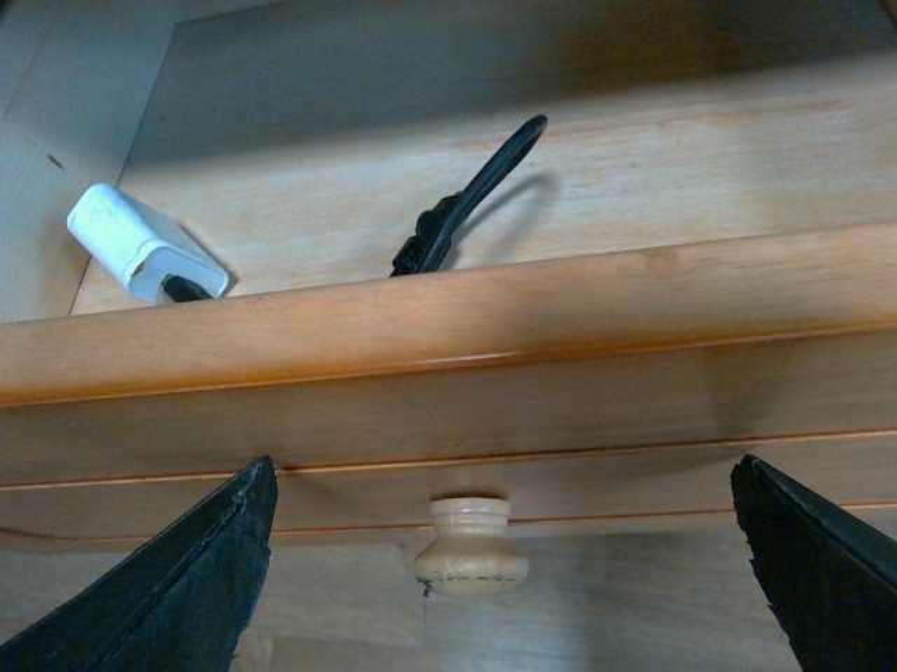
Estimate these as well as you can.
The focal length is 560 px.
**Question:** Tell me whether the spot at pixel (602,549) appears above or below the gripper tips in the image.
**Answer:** below

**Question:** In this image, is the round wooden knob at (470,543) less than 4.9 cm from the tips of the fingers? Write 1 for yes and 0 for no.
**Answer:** 1

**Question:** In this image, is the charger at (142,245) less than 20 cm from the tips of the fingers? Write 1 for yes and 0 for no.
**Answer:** 1

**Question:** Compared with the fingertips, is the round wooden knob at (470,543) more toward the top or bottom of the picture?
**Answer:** bottom

